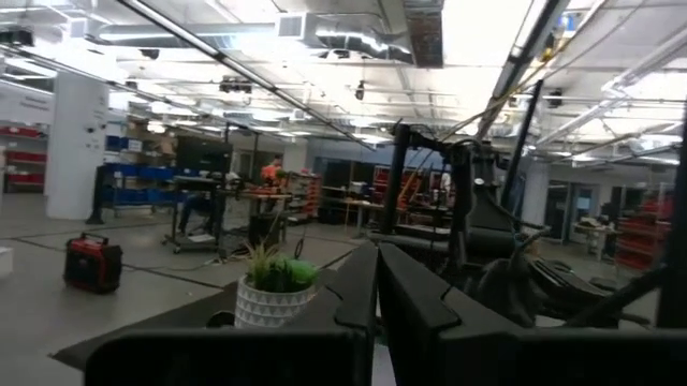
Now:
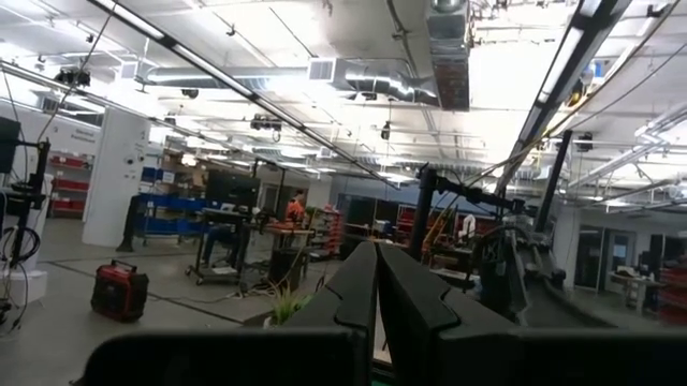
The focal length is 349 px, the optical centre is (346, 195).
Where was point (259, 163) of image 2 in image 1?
[230, 128]
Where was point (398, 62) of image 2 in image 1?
[371, 17]
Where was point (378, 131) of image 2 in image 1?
[352, 91]
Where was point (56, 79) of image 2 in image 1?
out of view
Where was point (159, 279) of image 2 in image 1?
[133, 250]
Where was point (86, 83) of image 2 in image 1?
[29, 43]
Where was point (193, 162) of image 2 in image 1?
[161, 129]
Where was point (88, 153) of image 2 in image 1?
[42, 122]
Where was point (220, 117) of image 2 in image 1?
[186, 80]
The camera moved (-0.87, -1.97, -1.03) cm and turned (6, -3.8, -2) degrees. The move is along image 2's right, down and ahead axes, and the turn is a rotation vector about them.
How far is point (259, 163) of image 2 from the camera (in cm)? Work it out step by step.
Same point in image 1: (230, 128)
Lens distortion: small
Without the rotation = (230, 128) rotated by (-6, 3.8, 2) degrees = (258, 163)
Shift in x = 258 − 259 = -1 px, too small to triangulate
Estimated depth ≈ 606.4 cm
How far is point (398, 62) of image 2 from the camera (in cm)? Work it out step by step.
Same point in image 1: (371, 17)
Lens distortion: small
Without the rotation = (371, 17) rotated by (-6, 3.8, 2) degrees = (398, 61)
Shift in y = 61 − 62 = -1 px, too small to triangulate
Estimated depth ≈ 378.5 cm
